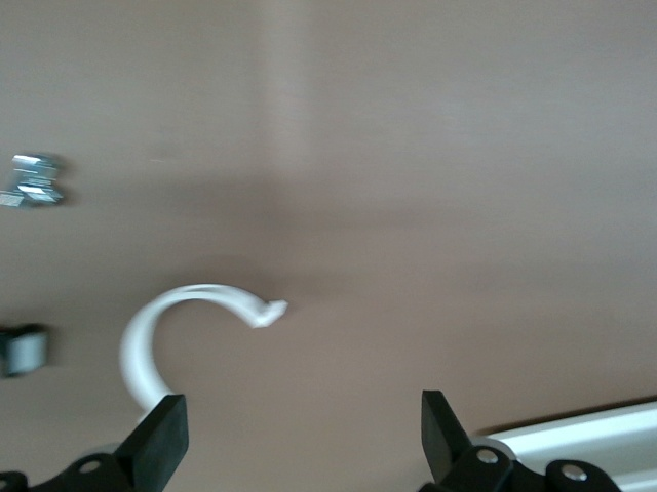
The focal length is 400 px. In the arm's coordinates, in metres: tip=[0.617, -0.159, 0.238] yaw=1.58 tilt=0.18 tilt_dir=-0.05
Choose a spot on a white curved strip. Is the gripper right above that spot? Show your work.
White curved strip: at (140, 336)
Going straight down, the gripper lands at: (323, 246)
Gap right in the image ≈ -0.196 m
Gap up in the image ≈ -0.090 m
Image right, in the arm's axes = (cos(yaw), sin(yaw)) = (cos(1.58), sin(1.58)) = (-0.009, 1.000)
Image up, in the arm's axes = (-sin(yaw), cos(yaw)) = (-1.000, -0.009)
Move = gap right * image right + gap up * image up = -0.196 * (-0.009, 1.000) + (-0.090) * (-1.000, -0.009) = (0.092, -0.195) m
New position = tip + move = (0.617, -0.159) + (0.092, -0.195) = (0.709, -0.354) m
Distance to move = sqrt(0.092^2 + (-0.195)^2) = 0.216 m
Lined up (within 0.02 m)? 0.216 >= 0.02, so no
